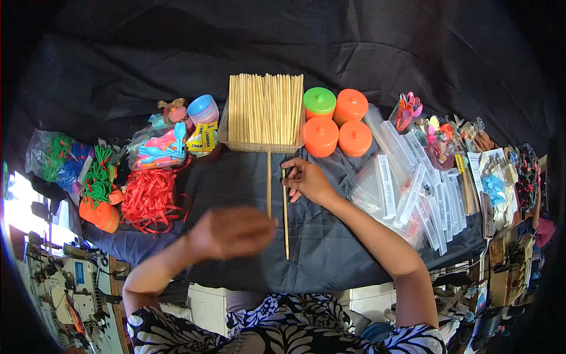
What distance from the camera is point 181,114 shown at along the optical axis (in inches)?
16.68

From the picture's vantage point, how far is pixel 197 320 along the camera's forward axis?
815 mm

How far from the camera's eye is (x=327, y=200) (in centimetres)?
32.7

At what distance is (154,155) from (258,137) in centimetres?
26.5

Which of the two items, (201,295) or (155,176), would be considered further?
(201,295)

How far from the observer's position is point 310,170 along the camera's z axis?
351 millimetres

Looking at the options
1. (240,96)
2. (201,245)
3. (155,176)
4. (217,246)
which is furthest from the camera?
(240,96)

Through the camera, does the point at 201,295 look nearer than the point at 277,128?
No

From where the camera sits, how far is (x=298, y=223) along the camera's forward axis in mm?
367

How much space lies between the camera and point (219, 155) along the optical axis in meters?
0.426

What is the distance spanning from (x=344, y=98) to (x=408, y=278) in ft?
1.372

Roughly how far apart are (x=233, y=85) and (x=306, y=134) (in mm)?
225

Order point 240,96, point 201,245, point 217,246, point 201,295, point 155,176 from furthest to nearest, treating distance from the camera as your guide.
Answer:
point 201,295 → point 240,96 → point 155,176 → point 201,245 → point 217,246

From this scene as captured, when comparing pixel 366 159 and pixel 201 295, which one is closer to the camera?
pixel 366 159

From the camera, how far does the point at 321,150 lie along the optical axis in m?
0.403

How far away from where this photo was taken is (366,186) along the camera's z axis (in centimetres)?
38.6

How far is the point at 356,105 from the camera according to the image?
0.402 metres

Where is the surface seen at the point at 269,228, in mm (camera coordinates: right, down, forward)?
(-16, 64, 228)

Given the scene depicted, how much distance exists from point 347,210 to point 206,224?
0.238m

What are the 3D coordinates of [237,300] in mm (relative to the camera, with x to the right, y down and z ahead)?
(-126, 339, 415)

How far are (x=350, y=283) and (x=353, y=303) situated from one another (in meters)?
0.857

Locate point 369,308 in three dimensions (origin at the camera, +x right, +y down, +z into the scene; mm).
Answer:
(540, 809, 821)

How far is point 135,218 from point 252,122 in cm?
37.3
